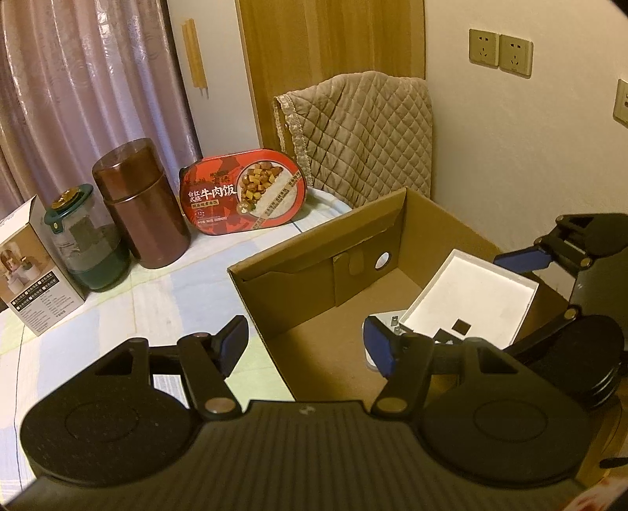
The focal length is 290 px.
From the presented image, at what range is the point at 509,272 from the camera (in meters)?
0.198

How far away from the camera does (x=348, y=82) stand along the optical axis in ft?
1.689

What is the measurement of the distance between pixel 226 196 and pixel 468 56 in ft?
2.136

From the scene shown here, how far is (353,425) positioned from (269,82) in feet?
1.808

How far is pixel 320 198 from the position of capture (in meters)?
0.503

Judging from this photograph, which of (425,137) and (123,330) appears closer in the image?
(123,330)

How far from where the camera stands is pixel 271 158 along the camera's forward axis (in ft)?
1.419

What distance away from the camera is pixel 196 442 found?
4.7cm

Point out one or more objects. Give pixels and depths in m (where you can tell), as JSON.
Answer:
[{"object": "brown canister", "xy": [141, 204], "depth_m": 0.380}, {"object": "tray", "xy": [471, 298], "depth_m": 0.206}, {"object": "green-lidded glass jar", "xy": [86, 244]}, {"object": "red meal box", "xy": [243, 193], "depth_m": 0.453}, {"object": "small white carton", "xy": [31, 267]}]

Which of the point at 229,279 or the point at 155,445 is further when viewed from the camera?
the point at 229,279

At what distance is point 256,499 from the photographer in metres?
0.035

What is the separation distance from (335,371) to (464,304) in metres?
0.155

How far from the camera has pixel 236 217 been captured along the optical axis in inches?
18.58

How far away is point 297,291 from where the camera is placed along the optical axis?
303mm

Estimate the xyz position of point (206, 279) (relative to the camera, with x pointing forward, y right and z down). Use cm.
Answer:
(41.5, -15.0, 4.2)

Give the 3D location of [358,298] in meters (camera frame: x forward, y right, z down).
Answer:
(0.361, 0.063, 0.059)

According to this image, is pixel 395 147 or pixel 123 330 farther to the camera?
pixel 395 147

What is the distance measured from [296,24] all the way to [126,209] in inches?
17.29
